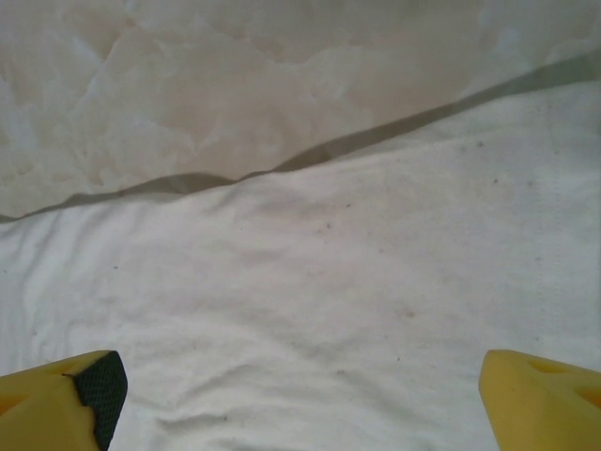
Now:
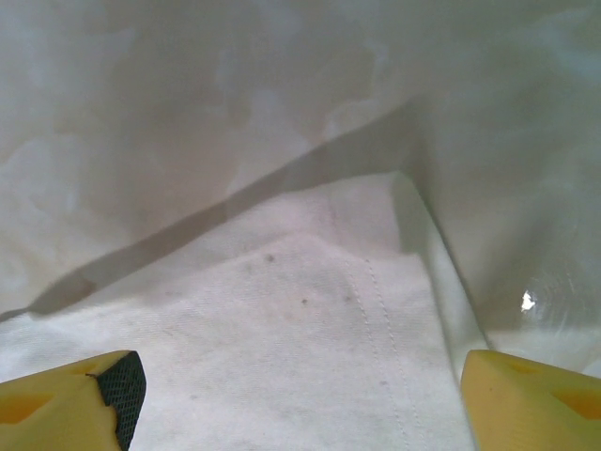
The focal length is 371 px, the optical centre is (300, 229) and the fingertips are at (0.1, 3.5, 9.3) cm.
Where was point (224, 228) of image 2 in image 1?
[455, 117]
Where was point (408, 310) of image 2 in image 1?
[577, 196]
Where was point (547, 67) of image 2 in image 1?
out of view
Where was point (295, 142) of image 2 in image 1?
[521, 66]
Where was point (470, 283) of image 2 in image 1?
out of view
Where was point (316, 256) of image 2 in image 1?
[516, 147]
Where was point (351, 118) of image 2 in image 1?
[570, 50]
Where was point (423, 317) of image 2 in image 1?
[588, 202]
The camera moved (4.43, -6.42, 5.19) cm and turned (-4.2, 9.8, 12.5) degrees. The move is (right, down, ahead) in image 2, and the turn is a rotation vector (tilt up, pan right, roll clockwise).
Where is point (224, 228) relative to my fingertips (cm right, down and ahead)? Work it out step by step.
Same point in image 1: (455, 117)
Lens distortion: small
Corrected for the turn = (455, 117) rotated by (4.2, -9.8, -12.5) degrees = (359, 69)
Disparity in y = 69 - 228 = -159 px
Pixels from centre = 69 - 229 = -160 px
Depth = (focal length * move down - pixels from centre * move ahead) / disparity = (371 * (-6.42) - (-160) * 5.19) / (-159) = (-2381.82 - (-830.4)) / (-159) = -1551.42 / (-159) = 9.8 cm
Right of the camera = (x - centre x) * depth / focal length = (224 - 300) * 9.8 / 371 = -2.0 cm
Down from the camera = (y - centre y) * depth / focal length = (228 - 229) * 9.8 / 371 = 0.0 cm
Offset = (right, down, depth) - fingertips = (-2.0, 0.0, 9.8) - (0.1, 3.5, 9.3) = (-2.1, -3.5, 0.5) cm
Would closing now pinch that exact spot? no
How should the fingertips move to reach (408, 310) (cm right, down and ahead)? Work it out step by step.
Same point in image 1: (577, 196)
Lens distortion: small
Corrected for the turn = (577, 196) rotated by (4.2, -9.8, -12.5) degrees = (477, 125)
Disparity in y = 125 - 310 = -185 px
Pixels from centre = 125 - 229 = -104 px
Depth = (focal length * move down - pixels from centre * move ahead) / disparity = (371 * (-6.42) - (-104) * 5.19) / (-185) = (-2381.82 - (-539.76)) / (-185) = -1842.06 / (-185) = 10.0 cm
Right of the camera = (x - centre x) * depth / focal length = (408 - 300) * 10.0 / 371 = 2.9 cm
Down from the camera = (y - centre y) * depth / focal length = (310 - 229) * 10.0 / 371 = 2.2 cm
Offset = (right, down, depth) - fingertips = (2.9, 2.2, 10.0) - (0.1, 3.5, 9.3) = (2.8, -1.3, 0.7) cm
Would closing now pinch that exact spot? maybe
